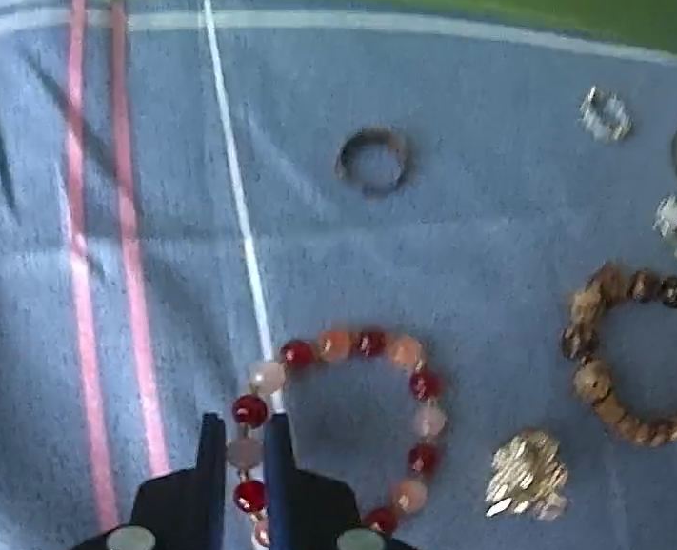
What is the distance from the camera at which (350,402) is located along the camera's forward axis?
0.144m

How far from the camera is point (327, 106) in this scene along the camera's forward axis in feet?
0.579

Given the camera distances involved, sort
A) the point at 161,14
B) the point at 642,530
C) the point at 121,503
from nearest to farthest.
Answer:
the point at 121,503 < the point at 642,530 < the point at 161,14

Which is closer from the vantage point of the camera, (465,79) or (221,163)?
(221,163)

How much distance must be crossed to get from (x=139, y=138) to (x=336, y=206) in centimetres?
6.0

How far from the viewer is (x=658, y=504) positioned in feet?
0.508

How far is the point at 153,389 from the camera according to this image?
13.3 cm

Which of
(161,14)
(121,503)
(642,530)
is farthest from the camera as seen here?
(161,14)

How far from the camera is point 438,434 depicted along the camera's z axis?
14.7 cm

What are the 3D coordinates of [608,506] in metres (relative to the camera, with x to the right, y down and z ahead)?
(0.083, 0.067, 0.151)

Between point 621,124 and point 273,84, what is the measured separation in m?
0.136

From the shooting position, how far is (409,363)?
0.151 metres

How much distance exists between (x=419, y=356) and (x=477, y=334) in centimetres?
1.9

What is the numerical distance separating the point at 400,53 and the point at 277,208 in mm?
78

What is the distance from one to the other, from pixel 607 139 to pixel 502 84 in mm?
47

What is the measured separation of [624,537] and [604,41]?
19.8cm

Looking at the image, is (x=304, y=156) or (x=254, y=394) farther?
(x=304, y=156)

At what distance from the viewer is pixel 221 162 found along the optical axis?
6.33 inches

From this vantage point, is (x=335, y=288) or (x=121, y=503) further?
(x=335, y=288)

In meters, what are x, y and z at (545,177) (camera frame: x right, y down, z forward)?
(0.070, -0.032, 0.187)

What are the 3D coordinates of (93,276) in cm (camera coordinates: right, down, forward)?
(-6.2, 0.0, 13.9)

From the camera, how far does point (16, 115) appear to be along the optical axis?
0.150 meters

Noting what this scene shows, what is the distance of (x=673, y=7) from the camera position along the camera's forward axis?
0.206m
